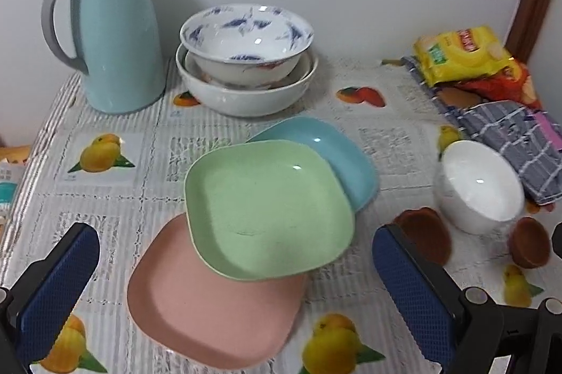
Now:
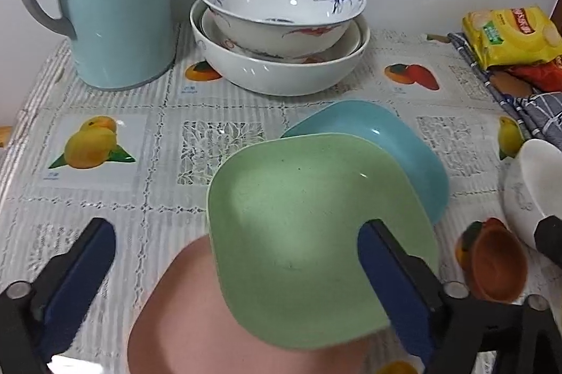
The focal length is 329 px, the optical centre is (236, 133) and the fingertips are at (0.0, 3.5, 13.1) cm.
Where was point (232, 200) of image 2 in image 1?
[203, 188]
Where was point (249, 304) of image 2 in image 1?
[217, 259]
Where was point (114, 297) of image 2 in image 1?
[118, 261]
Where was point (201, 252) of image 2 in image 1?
[182, 227]
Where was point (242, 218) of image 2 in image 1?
[210, 202]
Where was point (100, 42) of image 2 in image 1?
[106, 77]
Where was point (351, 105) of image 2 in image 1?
[300, 121]
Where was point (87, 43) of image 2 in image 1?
[96, 77]
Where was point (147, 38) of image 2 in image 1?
[143, 73]
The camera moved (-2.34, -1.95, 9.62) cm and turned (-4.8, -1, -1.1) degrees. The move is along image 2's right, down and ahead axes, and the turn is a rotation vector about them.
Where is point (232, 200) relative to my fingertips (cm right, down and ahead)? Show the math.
In image 1: (203, 188)
Lens distortion: small
With the camera's turn undone = (203, 188) rotated by (4.8, 1, 1.1) degrees = (208, 159)
Parallax in y = 159 − 200 = -41 px
Pixels from centre = 159 − 133 = 26 px
Depth = (focal length × move down − pixels from centre × move ahead) ÷ parallax = (329 × (-1.95) − 26 × 9.62) ÷ (-41) = (-641.55 − 250.12) ÷ (-41) = -891.67 ÷ (-41) = 21.7 cm
Right of the camera ≈ -0.3 cm
Down from the camera ≈ 4.6 cm
Offset = (right, down, depth) − fingertips = (-0.3, 4.6, 21.7) − (0.0, 3.5, 13.1) = (-0.3, 1.1, 8.6) cm
Between the fingers? no
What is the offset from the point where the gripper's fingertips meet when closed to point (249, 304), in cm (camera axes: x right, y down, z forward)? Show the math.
In image 1: (217, 259)
Lens distortion: too large to triangulate
Estimated depth ≈ 16.8 cm
Right of the camera ≈ 0.7 cm
Down from the camera ≈ 9.7 cm
Offset = (right, down, depth) − fingertips = (0.7, 9.7, 16.8) − (0.0, 3.5, 13.1) = (0.7, 6.2, 3.7) cm
Between the fingers? no
